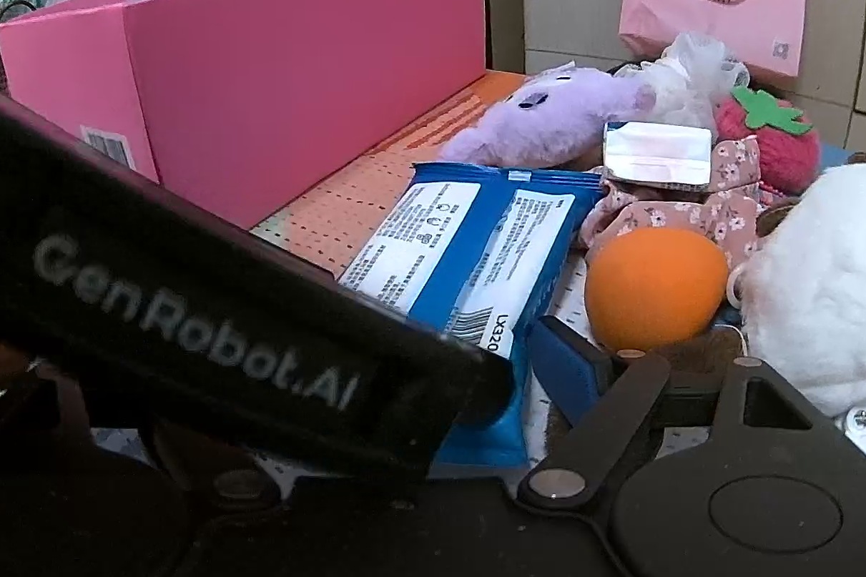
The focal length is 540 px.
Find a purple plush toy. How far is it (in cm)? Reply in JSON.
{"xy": [555, 119], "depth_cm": 21.6}
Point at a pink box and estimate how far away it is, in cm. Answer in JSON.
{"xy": [237, 80], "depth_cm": 18.8}
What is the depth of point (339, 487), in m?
0.060
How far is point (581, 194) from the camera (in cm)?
17.2
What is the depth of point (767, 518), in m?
0.043
